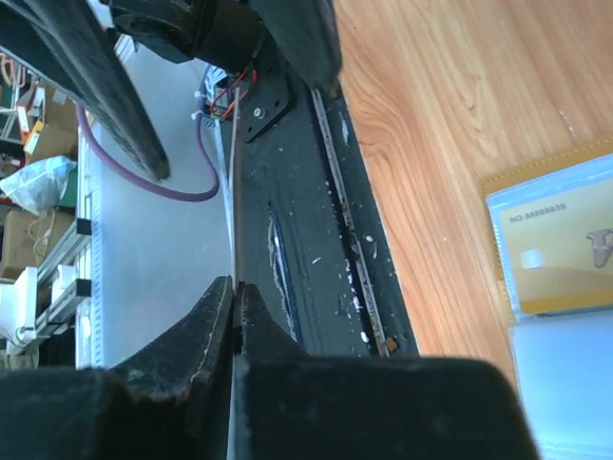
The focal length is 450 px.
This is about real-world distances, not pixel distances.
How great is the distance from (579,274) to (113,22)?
1.169 ft

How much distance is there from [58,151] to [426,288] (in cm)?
322.5

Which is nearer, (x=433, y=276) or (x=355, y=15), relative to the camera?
(x=433, y=276)

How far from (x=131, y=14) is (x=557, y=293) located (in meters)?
0.339

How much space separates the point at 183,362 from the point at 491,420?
5.9 cm

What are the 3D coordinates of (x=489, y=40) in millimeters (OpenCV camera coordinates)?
(105, -110, 278)

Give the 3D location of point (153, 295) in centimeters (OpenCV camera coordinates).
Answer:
(-18.8, 8.1, 53.7)

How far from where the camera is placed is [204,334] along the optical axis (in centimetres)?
9.5

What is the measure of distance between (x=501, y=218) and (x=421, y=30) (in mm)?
147

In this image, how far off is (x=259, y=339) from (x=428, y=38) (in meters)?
0.276

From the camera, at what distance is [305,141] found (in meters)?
0.381

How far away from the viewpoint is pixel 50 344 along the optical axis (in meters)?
0.858

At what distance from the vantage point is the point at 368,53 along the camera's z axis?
0.345 meters

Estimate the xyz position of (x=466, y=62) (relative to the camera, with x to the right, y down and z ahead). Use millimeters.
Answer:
(95, -101, 286)

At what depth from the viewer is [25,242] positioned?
3.330 meters

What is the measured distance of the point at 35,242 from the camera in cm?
311.0

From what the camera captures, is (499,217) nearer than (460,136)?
Yes

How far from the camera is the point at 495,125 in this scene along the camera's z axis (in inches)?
10.49

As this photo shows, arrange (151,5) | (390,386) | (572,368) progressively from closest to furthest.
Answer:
(390,386)
(572,368)
(151,5)

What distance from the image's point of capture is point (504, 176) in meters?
0.254

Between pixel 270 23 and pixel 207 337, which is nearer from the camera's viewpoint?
pixel 207 337

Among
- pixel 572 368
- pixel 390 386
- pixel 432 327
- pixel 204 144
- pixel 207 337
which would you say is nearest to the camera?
pixel 390 386

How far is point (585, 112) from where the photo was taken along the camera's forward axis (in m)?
0.236
